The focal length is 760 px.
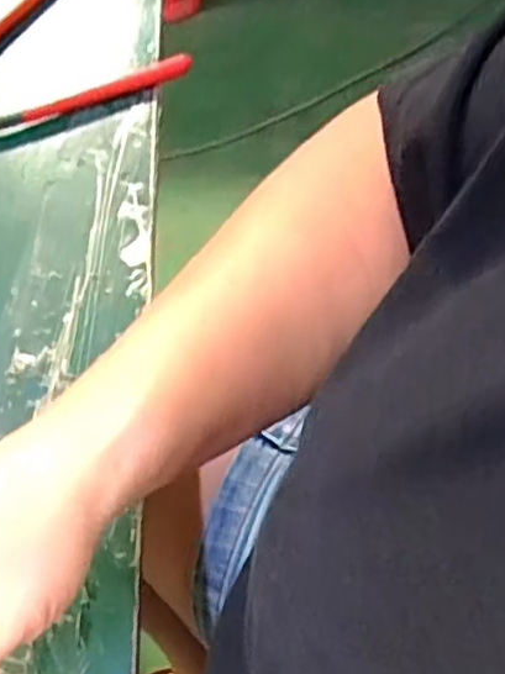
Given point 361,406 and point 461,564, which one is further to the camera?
point 361,406

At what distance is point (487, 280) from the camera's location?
22.4 centimetres

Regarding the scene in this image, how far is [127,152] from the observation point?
1.421 feet

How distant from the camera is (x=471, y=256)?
23.2cm

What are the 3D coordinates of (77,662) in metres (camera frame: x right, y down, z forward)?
(-0.071, 0.132, 0.285)

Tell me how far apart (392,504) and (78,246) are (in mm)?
261

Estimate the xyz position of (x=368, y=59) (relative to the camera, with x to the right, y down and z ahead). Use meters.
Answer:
(0.216, -0.525, 1.757)

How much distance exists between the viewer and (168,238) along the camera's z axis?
1.428 metres

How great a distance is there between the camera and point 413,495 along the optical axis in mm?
188

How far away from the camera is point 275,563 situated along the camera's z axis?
0.712ft

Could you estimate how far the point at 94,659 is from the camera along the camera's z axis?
286mm

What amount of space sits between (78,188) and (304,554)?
27.7 cm

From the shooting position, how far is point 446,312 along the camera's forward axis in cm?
23.0

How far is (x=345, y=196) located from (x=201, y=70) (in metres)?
1.465

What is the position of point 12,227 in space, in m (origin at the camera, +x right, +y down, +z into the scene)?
(-0.125, -0.054, 0.406)

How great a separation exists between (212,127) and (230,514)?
1.437 meters

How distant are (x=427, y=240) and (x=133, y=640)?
18.5cm

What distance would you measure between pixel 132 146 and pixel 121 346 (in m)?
0.191

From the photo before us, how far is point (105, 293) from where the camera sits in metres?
0.387
